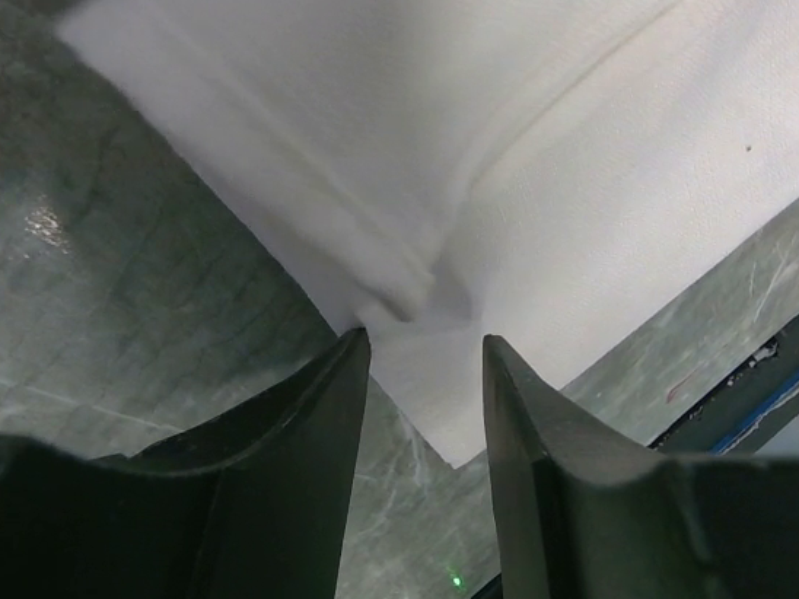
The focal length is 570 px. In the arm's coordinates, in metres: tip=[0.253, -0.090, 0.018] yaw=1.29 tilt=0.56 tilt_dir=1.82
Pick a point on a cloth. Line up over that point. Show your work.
Cloth: pixel (503, 128)
Spot straight below the gripper: (409, 326)
Offset right in the image ≈ 0.028 m
Offset up in the image ≈ 0.050 m
Image right, in the arm's axes = (cos(yaw), sin(yaw)) = (cos(1.29), sin(1.29)) = (0.277, 0.961)
Image up, in the arm's axes = (-sin(yaw), cos(yaw)) = (-0.961, 0.277)
Move = offset right × image right + offset up × image up = 0.028 × (0.277, 0.961) + 0.050 × (-0.961, 0.277) = (-0.040, 0.041) m
New position = tip + move = (0.253, -0.090) + (-0.040, 0.041) = (0.213, -0.049) m
Distance to move = √((-0.040)² + 0.041²) = 0.057 m
Already lined up (within 0.02 m)? 0.057 ≥ 0.02, so no
